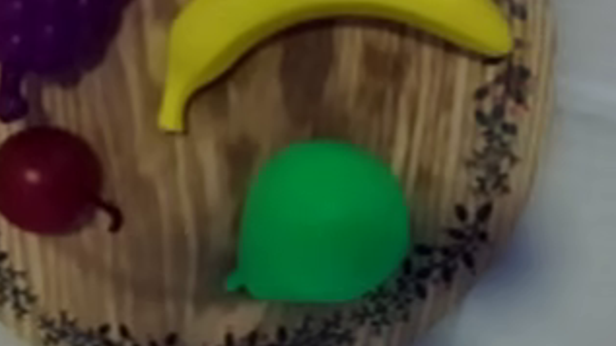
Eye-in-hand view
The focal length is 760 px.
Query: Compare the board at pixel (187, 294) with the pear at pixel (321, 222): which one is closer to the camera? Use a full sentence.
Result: Of the two, the board at pixel (187, 294) and the pear at pixel (321, 222), the one nearest the camera is the pear.
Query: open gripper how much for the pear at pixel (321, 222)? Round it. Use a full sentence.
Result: The span of the pear at pixel (321, 222) from edge to edge is 7 centimeters.
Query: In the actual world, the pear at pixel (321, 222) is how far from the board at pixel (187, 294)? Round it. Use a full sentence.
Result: A straight line from the pear at pixel (321, 222) to the board at pixel (187, 294) would be 10 centimeters long.
